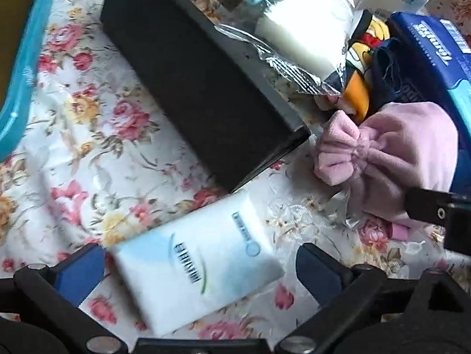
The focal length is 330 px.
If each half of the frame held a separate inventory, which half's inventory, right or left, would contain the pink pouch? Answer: Right.
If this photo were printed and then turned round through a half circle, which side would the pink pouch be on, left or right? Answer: Left.
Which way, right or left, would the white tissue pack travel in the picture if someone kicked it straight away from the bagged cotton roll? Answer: Left.
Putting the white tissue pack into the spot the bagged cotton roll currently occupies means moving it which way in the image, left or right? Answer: Right.
